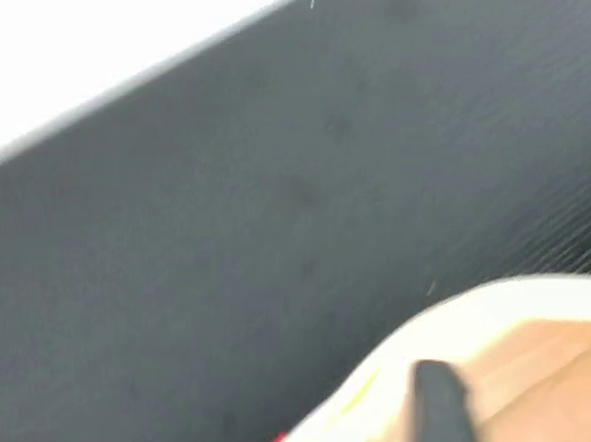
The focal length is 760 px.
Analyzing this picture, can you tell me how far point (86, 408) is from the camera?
0.916 ft

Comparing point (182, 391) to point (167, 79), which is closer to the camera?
point (182, 391)

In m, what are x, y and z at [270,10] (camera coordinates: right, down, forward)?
(-0.013, -0.112, 0.405)

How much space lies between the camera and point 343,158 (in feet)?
1.159

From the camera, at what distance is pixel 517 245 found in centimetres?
33.8

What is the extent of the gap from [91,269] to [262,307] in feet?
0.234

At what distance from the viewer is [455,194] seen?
349mm

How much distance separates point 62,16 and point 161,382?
19.2 centimetres

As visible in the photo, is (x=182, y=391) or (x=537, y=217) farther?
(x=537, y=217)

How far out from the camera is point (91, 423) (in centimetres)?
27.6

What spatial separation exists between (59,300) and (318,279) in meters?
0.104

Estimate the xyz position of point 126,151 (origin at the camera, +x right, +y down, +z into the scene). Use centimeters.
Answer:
(-7.8, -3.2, 35.0)

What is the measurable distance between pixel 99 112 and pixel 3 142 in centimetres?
4.7

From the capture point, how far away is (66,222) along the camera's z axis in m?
0.327

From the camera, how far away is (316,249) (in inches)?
12.84

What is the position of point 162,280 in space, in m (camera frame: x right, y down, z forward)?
(-0.054, 0.024, 0.308)

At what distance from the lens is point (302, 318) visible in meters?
0.309

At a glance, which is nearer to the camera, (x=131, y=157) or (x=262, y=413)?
(x=262, y=413)

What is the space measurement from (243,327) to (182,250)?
0.042 meters

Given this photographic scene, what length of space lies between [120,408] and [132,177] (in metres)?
0.108

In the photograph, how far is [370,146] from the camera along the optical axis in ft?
1.175
